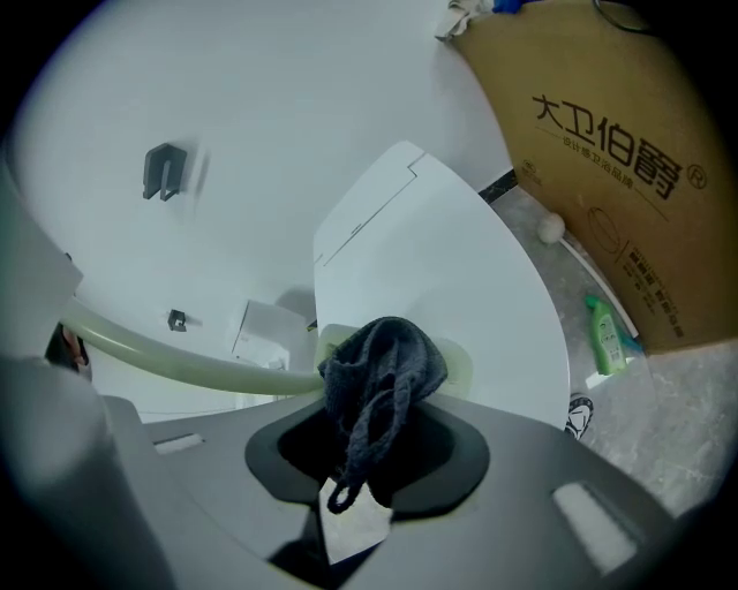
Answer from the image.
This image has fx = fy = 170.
Between the dark grey cloth at <388, 370> and the surface at <276, 348>, how far is it? 0.821 m
Identify whichever of the surface at <276, 348> and the surface at <438, 161> lies farther from the camera. the surface at <276, 348>
Is it the case that the surface at <388, 229> is closer to the camera than the surface at <343, 426>? True or false? false
What distance is the dark grey cloth at <388, 370> from the camera at? 0.085 m
the surface at <284, 300> further from lens than the surface at <375, 370>
True or false? true
Estimate depth: the surface at <473, 235>. 0.187 m
